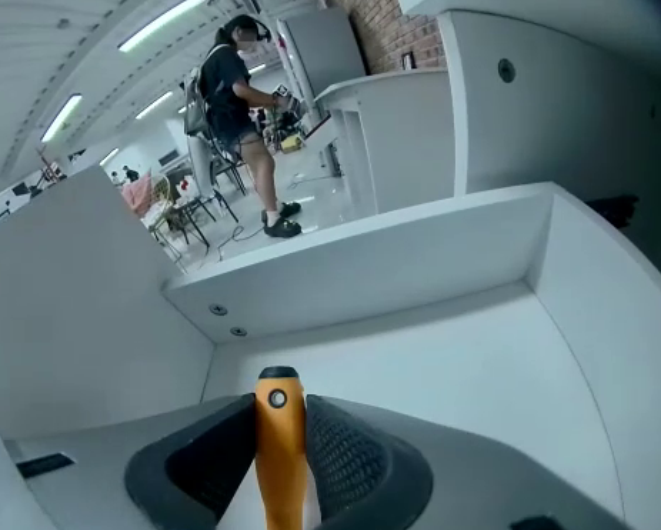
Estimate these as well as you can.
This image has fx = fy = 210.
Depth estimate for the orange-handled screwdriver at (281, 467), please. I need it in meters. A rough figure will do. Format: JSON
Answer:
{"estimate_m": 0.08}
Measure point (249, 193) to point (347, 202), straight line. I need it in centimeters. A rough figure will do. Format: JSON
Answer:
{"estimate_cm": 148}
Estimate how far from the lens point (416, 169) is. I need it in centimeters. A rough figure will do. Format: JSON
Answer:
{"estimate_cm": 69}
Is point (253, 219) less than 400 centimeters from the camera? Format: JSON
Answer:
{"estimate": true}
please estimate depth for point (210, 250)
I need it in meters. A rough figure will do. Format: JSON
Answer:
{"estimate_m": 1.59}
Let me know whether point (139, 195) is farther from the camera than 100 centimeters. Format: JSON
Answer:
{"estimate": true}
